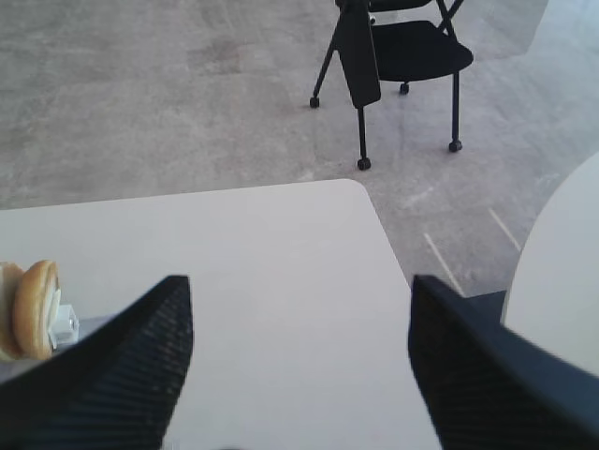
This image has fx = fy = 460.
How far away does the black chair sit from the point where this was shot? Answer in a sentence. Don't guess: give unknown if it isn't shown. That's 6 feet.
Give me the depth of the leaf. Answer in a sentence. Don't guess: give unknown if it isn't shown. unknown
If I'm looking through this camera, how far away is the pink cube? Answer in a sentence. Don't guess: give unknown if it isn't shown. unknown
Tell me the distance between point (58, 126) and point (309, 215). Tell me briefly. Just about 6 feet.
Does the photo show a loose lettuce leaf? No.
